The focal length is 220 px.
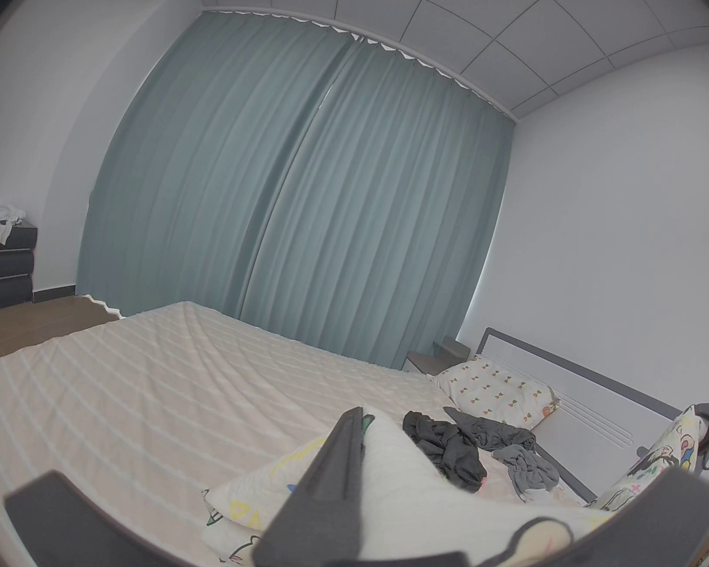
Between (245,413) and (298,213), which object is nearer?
(245,413)

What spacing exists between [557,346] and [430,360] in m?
0.990

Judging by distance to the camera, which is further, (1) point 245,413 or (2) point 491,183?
(2) point 491,183

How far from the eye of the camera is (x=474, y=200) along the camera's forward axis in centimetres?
165.5

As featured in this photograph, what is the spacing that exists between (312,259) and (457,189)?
1.260 metres

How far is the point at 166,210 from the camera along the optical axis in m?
1.264

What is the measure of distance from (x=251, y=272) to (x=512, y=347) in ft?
5.677

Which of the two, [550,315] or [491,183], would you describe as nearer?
[550,315]

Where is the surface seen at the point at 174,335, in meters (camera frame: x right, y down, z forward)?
(-0.767, 0.212, 0.787)

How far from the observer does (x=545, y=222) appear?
3.878 ft

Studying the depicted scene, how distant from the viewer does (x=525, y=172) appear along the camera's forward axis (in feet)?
4.770

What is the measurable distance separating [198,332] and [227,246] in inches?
26.54

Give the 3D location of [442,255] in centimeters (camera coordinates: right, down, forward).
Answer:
(68.4, -22.4, 166.1)

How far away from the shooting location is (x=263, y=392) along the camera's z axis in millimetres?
698

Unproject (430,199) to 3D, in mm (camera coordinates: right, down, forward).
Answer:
(569, -641, 1581)

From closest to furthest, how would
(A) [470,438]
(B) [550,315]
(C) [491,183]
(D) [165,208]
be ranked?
(A) [470,438]
(B) [550,315]
(D) [165,208]
(C) [491,183]

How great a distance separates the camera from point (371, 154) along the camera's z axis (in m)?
1.474

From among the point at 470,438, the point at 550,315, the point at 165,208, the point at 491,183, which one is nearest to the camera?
the point at 470,438

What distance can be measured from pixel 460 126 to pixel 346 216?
4.295 feet

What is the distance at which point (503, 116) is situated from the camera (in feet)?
5.371

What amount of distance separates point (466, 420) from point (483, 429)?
10.0cm

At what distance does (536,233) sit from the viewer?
1244 mm

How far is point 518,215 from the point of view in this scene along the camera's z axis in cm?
145.8
